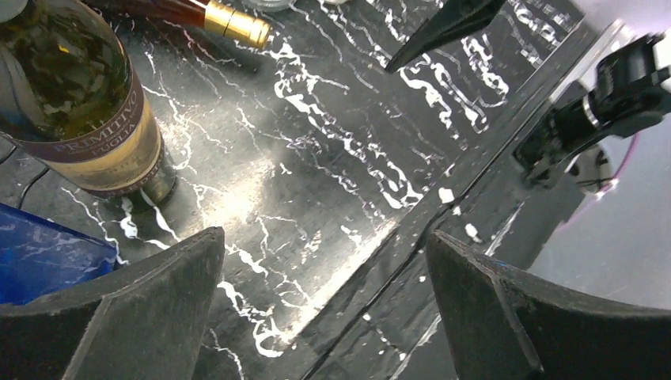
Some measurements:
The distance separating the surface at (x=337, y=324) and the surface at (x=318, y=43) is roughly 334 mm.
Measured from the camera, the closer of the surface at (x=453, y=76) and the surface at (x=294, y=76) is the surface at (x=294, y=76).
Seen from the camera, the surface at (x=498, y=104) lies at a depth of 483 mm.
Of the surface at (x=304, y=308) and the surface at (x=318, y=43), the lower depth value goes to the surface at (x=304, y=308).
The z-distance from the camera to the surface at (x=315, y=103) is 405 mm.
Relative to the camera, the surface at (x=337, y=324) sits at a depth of 353 mm.
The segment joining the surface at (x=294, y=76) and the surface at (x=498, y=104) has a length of 292 mm.
